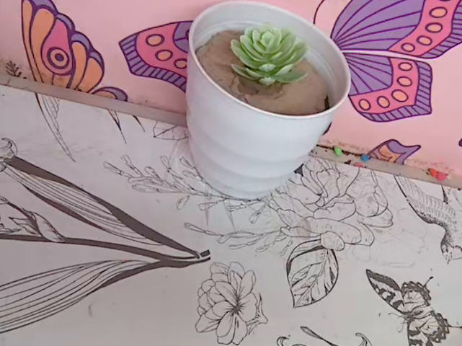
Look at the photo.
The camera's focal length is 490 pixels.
[request] What does the green succulent measure across? Tell me briefly.
[reply] Around 2.0 inches, I'd say.
[request] The green succulent is how far from the camera? Tell me briefly.
[reply] Somewhere near 14.7 inches.
[request] What does the white ribbed pot measure across? Tell me briefly.
[reply] Approximately 4.8 inches.
